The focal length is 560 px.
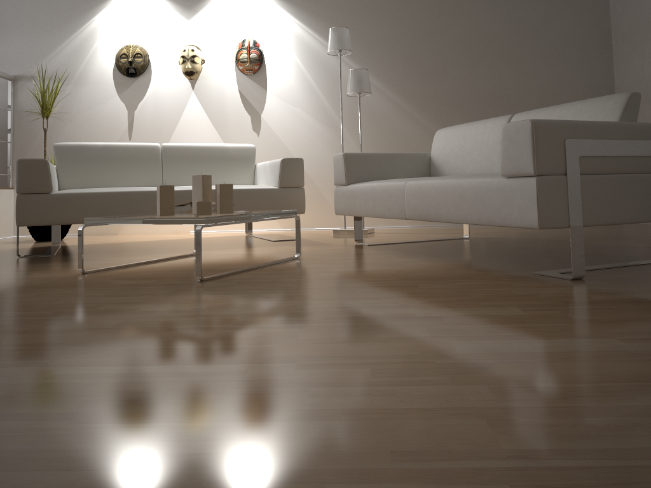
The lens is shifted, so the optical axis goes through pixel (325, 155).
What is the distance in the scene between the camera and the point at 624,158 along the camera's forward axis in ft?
6.95

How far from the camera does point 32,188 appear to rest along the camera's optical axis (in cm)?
321

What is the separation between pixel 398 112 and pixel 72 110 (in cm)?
300

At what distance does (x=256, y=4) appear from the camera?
203 inches

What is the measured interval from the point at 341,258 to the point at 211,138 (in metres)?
2.62

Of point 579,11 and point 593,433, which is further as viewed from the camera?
point 579,11

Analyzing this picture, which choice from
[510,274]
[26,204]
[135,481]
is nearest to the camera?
[135,481]

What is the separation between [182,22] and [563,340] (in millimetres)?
4653

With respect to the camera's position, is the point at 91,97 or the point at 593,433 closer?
the point at 593,433

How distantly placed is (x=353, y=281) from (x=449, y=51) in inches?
135

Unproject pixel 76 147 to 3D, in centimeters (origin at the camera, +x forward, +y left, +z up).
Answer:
(394, 176, 6)

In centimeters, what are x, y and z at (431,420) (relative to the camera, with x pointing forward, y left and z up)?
(82, -16, -39)

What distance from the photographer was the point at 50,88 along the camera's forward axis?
204 inches

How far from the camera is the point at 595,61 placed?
16.4 feet

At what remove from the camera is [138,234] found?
16.5 ft

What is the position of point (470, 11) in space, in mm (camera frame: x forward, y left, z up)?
(5068, -1317, 1310)

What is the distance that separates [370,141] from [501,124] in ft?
6.66

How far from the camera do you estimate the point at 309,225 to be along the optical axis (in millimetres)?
5000

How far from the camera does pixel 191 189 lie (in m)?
3.58

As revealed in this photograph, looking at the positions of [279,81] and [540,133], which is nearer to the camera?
[540,133]

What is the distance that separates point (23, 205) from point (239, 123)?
2.19 metres

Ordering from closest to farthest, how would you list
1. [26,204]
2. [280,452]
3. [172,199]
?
[280,452] < [172,199] < [26,204]

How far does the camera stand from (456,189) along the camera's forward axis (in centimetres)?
236
